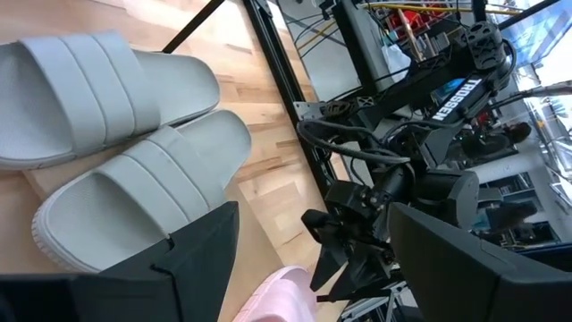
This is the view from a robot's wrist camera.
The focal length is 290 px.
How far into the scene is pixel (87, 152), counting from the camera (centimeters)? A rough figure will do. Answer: 24
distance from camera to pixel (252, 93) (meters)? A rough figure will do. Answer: 0.60
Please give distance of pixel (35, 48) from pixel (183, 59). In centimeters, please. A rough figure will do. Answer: 16
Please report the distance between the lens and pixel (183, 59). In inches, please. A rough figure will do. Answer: 14
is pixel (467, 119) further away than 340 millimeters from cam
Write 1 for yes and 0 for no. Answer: 1
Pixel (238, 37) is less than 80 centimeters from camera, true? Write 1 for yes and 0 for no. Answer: 1
